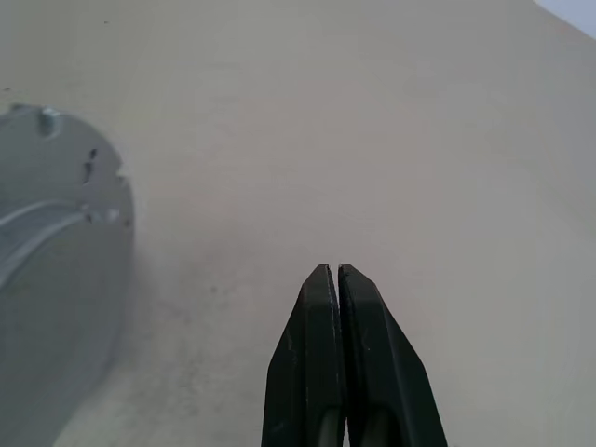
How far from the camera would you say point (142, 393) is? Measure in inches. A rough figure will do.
5 inches
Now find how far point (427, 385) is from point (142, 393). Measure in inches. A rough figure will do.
4 inches
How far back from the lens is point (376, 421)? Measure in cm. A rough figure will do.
6 centimeters
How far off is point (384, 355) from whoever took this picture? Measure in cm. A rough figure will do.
7 centimeters
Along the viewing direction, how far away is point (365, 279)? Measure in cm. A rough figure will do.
8 centimeters
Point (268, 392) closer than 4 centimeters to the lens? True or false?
false
